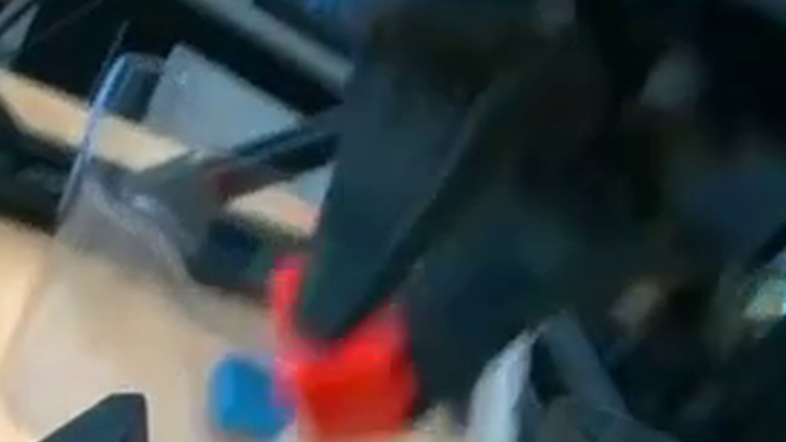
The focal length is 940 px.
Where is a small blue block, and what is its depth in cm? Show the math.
Pixel: (247, 411)
Endpoints: (249, 356), (249, 440)
Size in the image = 440 - 356 = 84 px
Actual size: about 4.0 cm
Distance = focal length * actual size / size in the image = 940 * 4.0 / 84 = 44.8 cm
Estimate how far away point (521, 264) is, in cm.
21.8
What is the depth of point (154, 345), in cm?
45.9
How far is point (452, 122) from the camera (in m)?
0.19
